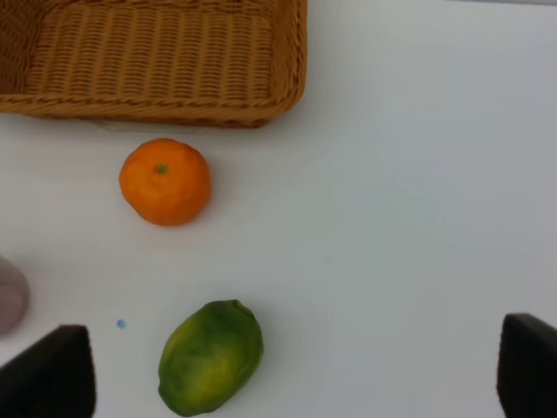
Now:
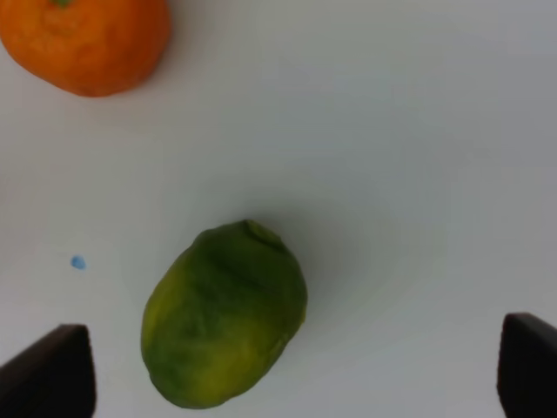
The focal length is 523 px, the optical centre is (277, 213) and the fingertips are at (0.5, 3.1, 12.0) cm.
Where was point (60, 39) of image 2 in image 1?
[156, 190]
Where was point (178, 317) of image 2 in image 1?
[188, 343]
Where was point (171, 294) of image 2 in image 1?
[186, 329]
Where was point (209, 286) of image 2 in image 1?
[210, 326]
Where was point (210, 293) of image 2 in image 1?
[210, 330]
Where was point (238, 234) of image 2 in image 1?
[230, 304]
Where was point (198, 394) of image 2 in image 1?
[190, 393]
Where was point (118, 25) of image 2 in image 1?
[187, 187]
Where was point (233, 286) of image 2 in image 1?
[224, 328]
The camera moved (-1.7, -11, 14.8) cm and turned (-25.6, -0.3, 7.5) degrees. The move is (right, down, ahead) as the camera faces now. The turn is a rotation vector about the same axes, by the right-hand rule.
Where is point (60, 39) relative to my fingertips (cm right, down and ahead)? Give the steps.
Match in image 1: (156, 190)
Lens distortion: small
Without the rotation = (156, 190) rotated by (25.6, 0.3, -7.5) degrees = (125, -46)
Shift in y = -46 - 39 = -85 px
Pixels from centre = -46 - 213 = -259 px
Depth = (focal length * move down - pixels from centre * move ahead) / shift = (523 * (-11) - (-259) * 14.8) / (-85) = (-5753 - (-3833.2)) / (-85) = -1919.8 / (-85) = 22.6 cm
Right of the camera: about -9.2 cm
Down from the camera: about -7.4 cm
From the fingertips = (right, down, depth) - fingertips = (-9.2, -7.4, 22.6) - (0.5, 3.1, 12.0) = (-9.7, -10.5, 10.6) cm
Between the fingers? no
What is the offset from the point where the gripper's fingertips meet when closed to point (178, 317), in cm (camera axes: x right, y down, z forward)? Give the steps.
Match in image 1: (188, 343)
Lens distortion: small
Without the rotation = (188, 343) rotated by (25.6, 0.3, -7.5) degrees = (194, 116)
Shift in y = 116 - 317 = -201 px
Pixels from centre = 116 - 213 = -97 px
Depth = (focal length * move down - pixels from centre * move ahead) / shift = (523 * (-11) - (-97) * 14.8) / (-201) = (-5753 - (-1435.6)) / (-201) = -4317.4 / (-201) = 21.5 cm
Right of the camera = (x - centre x) * depth / focal length = (178 - 277) * 21.5 / 523 = -4.1 cm
Down from the camera = (y - centre y) * depth / focal length = (317 - 213) * 21.5 / 523 = 4.3 cm
From the fingertips = (right, down, depth) - fingertips = (-4.1, 4.3, 21.5) - (0.5, 3.1, 12.0) = (-4.6, 1.2, 9.5) cm
Between the fingers? no
